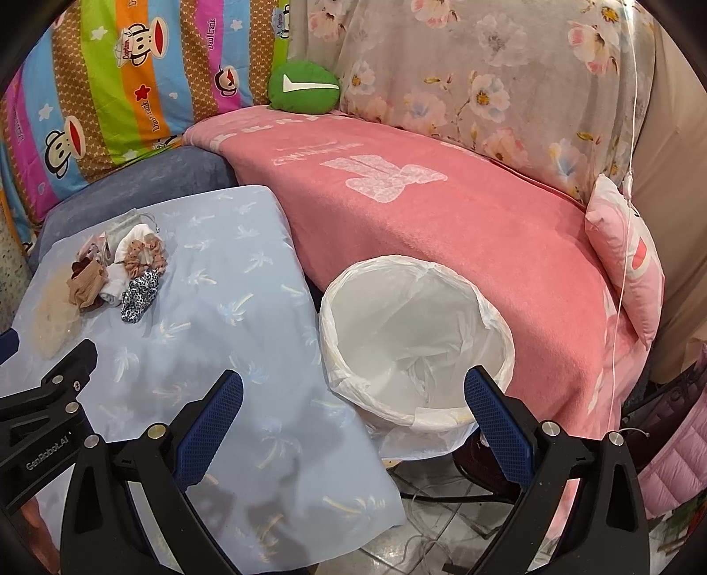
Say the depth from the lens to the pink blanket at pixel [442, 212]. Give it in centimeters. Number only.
47.1
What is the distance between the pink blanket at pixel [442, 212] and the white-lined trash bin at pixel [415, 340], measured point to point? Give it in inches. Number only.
9.4
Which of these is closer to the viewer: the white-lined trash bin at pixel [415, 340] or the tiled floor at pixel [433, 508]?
white-lined trash bin
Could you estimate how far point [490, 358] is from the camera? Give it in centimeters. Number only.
33.1
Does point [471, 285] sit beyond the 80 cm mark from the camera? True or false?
false
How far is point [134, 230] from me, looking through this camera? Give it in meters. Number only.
0.300
